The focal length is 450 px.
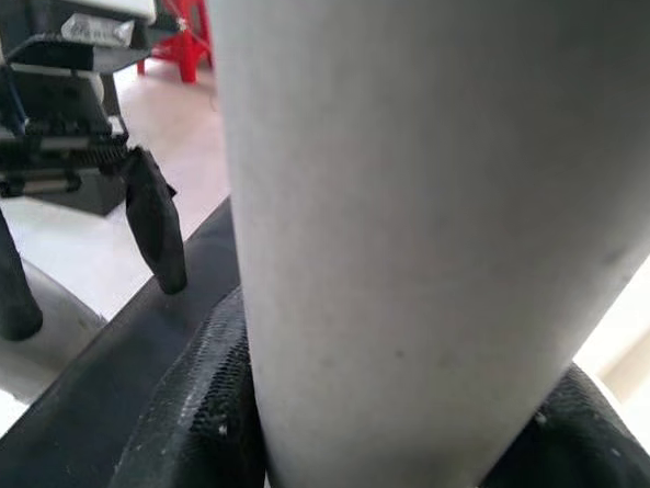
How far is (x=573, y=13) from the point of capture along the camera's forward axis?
3.3 cm

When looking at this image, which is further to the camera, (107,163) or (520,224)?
(107,163)

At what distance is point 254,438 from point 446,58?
55 millimetres

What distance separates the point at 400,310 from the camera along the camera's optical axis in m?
0.049

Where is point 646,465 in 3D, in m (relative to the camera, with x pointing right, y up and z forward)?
(0.041, -0.028, 0.057)

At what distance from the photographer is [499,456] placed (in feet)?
0.210

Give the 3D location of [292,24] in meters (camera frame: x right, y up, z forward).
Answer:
(-0.003, 0.018, 0.037)

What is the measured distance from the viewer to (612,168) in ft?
0.131

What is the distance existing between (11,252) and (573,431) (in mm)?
194

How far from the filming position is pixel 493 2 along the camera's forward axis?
1.31 inches

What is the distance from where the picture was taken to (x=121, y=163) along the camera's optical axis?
0.733ft

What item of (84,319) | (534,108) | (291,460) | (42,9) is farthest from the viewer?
(84,319)

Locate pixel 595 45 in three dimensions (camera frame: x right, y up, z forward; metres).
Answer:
(0.021, 0.016, 0.035)

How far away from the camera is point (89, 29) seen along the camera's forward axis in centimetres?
15.0

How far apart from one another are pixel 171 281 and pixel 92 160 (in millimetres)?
70

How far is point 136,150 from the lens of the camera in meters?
0.224

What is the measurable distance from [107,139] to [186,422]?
18.8cm

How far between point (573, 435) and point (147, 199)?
0.206 m

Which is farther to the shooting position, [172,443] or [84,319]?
[84,319]

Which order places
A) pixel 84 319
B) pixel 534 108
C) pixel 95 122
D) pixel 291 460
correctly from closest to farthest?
pixel 534 108 < pixel 291 460 < pixel 95 122 < pixel 84 319

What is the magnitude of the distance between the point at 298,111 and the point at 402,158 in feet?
0.034

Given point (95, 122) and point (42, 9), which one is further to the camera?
point (95, 122)

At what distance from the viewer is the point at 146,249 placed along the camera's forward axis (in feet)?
0.713
